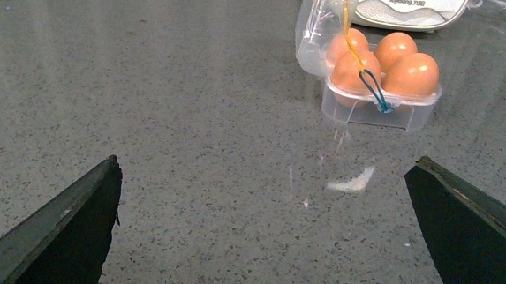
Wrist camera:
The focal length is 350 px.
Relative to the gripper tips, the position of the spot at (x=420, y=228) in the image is lower.
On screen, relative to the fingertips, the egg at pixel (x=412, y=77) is higher.
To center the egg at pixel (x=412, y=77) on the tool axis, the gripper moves 146 mm right and 68 mm down.
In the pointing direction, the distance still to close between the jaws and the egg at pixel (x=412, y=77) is 191 mm.
